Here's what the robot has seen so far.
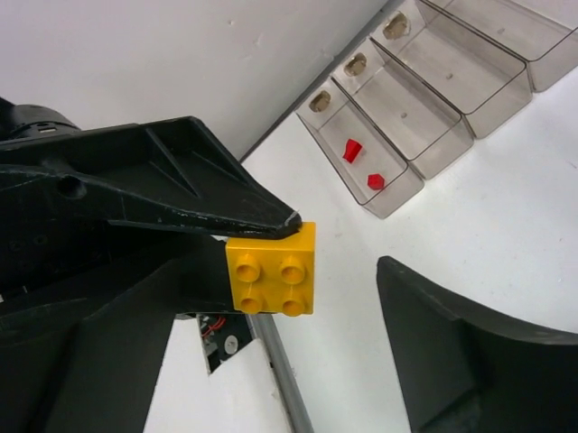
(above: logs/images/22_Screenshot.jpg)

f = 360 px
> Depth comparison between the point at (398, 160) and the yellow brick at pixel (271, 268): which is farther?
point at (398, 160)
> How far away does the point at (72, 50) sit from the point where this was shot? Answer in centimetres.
54.4
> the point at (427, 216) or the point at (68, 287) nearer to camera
point at (68, 287)
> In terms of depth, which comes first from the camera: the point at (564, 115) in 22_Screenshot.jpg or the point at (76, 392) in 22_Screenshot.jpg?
point at (76, 392) in 22_Screenshot.jpg
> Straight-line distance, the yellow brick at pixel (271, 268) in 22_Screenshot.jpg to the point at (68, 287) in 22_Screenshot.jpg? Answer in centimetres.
9.0
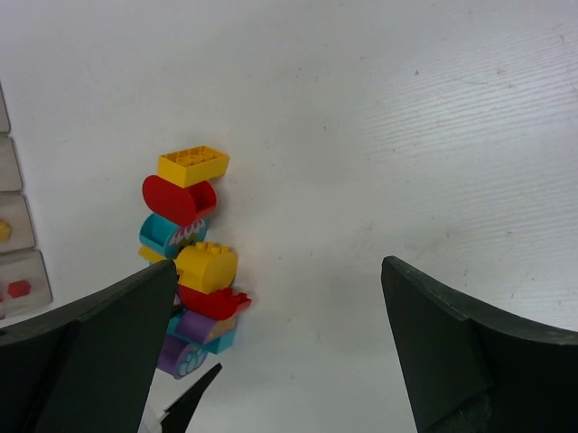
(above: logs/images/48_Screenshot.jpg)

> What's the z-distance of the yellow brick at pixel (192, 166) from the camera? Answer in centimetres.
31.0
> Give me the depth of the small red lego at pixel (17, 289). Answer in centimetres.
44.7
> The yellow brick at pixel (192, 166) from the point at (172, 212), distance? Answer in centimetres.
4.7
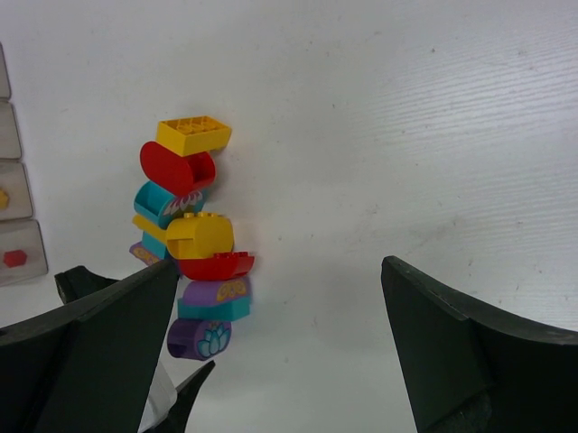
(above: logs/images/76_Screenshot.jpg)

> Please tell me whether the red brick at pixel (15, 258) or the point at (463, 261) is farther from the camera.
red brick at pixel (15, 258)
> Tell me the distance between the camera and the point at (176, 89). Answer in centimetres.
36.6
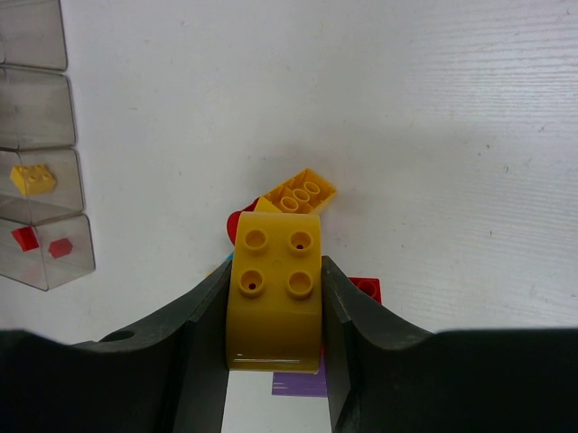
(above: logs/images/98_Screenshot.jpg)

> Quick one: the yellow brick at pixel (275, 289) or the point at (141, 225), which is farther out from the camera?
point at (141, 225)
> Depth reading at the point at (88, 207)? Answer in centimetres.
42.0
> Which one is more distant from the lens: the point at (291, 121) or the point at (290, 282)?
point at (291, 121)
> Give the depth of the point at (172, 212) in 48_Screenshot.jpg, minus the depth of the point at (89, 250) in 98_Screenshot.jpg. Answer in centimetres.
-10.8
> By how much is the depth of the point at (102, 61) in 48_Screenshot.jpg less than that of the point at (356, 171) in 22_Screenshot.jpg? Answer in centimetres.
13.9
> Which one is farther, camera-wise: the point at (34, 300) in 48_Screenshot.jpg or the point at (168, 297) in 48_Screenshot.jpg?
point at (34, 300) in 48_Screenshot.jpg
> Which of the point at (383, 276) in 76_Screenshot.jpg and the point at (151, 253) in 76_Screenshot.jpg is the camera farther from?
point at (151, 253) in 76_Screenshot.jpg
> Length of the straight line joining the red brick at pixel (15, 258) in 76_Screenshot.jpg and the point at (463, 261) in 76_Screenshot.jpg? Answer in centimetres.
52.3
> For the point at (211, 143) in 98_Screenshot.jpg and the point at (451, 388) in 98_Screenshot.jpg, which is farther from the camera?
point at (211, 143) in 98_Screenshot.jpg
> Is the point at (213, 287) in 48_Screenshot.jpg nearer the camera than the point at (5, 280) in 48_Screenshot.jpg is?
Yes.
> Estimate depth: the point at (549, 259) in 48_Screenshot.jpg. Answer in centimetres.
27.2
